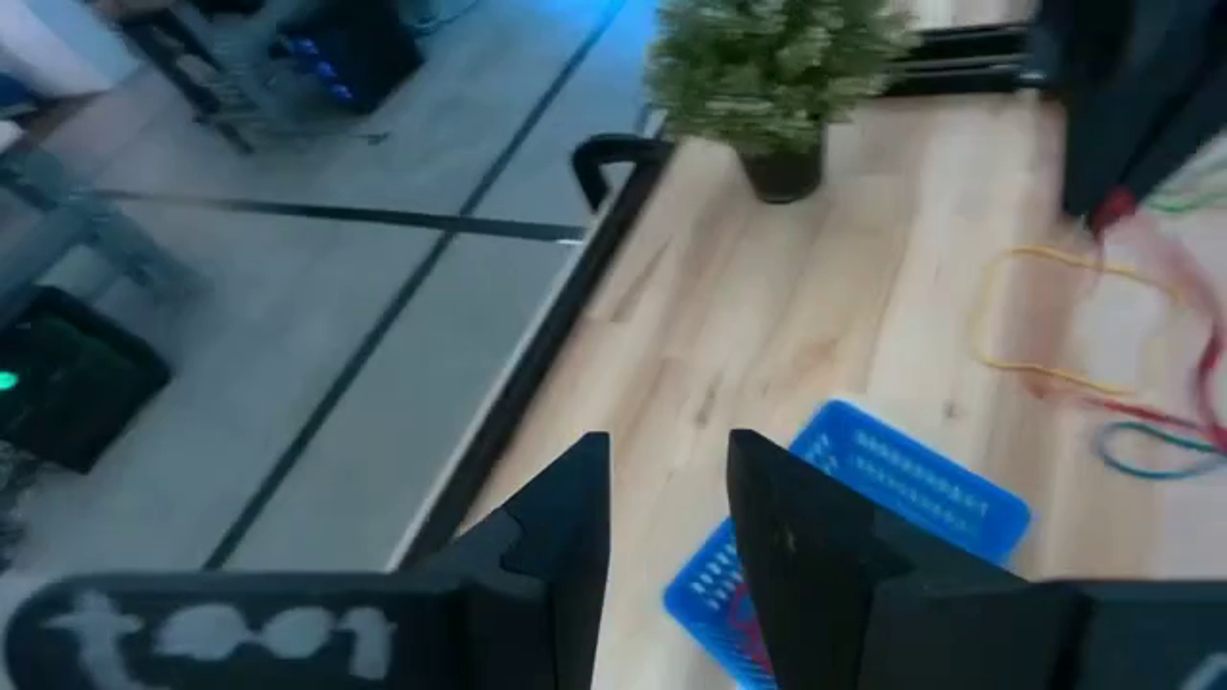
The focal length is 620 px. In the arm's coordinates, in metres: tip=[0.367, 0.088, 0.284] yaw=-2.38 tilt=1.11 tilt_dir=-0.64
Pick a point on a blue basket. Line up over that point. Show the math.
Blue basket: at (850, 443)
Where the gripper would land: below the image
Gap right in the image: about 0.050 m
Gap up in the image: about 0.147 m
Image right, in the arm's axes = (cos(yaw), sin(yaw)) = (cos(-2.38), sin(-2.38)) = (-0.724, -0.690)
Image up, in the arm's axes = (-sin(yaw), cos(yaw)) = (0.690, -0.724)
Move = gap right * image right + gap up * image up = 0.050 * (-0.724, -0.690) + 0.147 * (0.690, -0.724) = (0.065, -0.141) m
Goal = tip + move = (0.367, 0.088) + (0.065, -0.141) = (0.432, -0.053) m
Length of the move = sqrt(0.065^2 + (-0.141)^2) = 0.155 m
Already lined up (within 0.02 m)? 0.155 >= 0.02, so no
